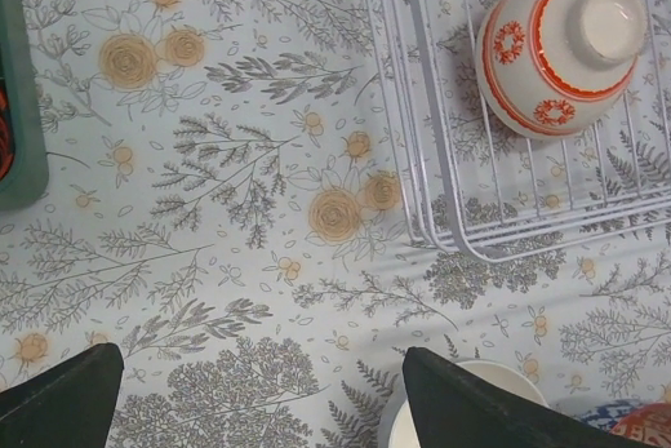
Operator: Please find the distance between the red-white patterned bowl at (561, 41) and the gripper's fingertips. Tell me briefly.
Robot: Estimated at 310 millimetres.
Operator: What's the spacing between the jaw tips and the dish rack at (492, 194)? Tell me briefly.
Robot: 316 millimetres in a straight line.
